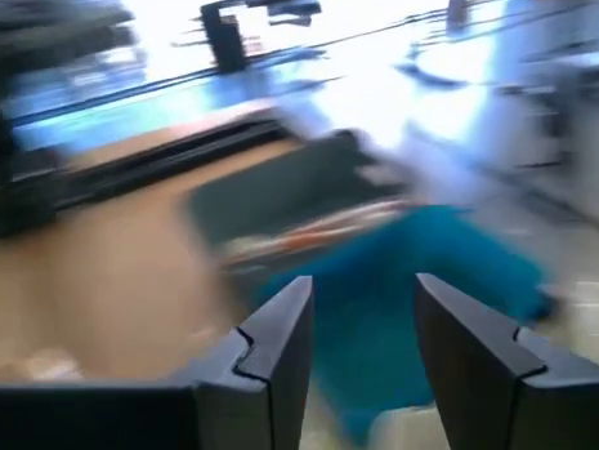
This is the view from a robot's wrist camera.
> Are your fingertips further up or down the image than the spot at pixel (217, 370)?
up
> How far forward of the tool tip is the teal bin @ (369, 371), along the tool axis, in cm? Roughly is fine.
16 centimeters
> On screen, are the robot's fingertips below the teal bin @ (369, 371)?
no
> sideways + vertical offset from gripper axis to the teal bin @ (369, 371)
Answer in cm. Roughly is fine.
2 centimeters to the right, 17 centimeters down
